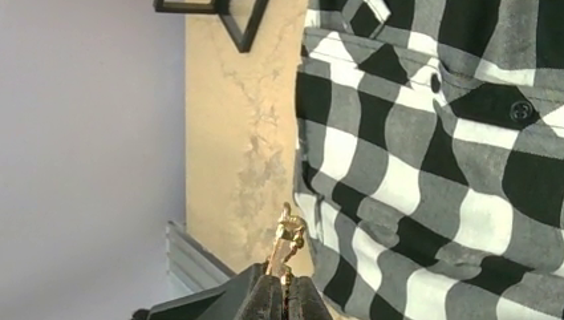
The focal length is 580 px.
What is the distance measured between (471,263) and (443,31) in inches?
5.73

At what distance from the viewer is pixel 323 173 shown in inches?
19.65

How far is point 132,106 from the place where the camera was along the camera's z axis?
0.77 m

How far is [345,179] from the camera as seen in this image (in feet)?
1.56

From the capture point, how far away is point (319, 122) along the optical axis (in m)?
0.50

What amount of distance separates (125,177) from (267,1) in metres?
0.34

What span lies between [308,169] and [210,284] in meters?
0.29

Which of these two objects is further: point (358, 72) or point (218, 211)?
point (218, 211)

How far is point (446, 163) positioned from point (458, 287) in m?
0.09

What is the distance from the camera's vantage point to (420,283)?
36.4 cm

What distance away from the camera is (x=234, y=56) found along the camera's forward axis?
63.5 cm

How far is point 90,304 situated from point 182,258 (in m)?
0.15

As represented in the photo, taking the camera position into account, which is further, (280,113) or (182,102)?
(182,102)

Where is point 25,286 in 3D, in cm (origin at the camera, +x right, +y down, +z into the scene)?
(-33.7, 16.6, 74.7)

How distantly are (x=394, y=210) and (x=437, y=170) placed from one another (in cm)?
4.4

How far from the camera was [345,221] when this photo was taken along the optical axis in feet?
1.53

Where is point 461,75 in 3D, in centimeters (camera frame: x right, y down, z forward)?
(10.7, -5.0, 35.1)

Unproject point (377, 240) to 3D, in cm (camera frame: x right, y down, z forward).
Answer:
(7.1, 6.1, 42.5)

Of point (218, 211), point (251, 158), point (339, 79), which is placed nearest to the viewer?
point (339, 79)

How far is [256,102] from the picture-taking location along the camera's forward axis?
605 mm

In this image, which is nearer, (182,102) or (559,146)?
(559,146)

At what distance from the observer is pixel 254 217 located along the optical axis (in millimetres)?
634

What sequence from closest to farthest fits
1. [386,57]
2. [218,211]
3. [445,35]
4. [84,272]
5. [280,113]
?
[445,35] → [386,57] → [280,113] → [218,211] → [84,272]
